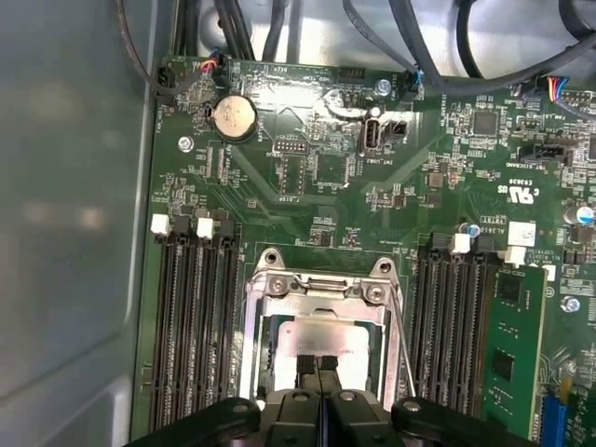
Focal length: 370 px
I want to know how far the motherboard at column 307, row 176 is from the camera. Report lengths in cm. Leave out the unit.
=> 18.1
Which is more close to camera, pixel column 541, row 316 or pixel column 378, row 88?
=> pixel column 541, row 316
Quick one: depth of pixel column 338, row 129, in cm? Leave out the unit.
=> 18.1
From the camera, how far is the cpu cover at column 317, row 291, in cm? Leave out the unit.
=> 17.5
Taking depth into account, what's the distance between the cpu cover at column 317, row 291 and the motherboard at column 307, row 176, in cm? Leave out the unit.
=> 5.5
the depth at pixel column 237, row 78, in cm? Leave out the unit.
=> 18.2
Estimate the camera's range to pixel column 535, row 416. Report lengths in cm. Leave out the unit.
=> 18.0
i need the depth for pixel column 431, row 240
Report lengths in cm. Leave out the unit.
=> 17.7
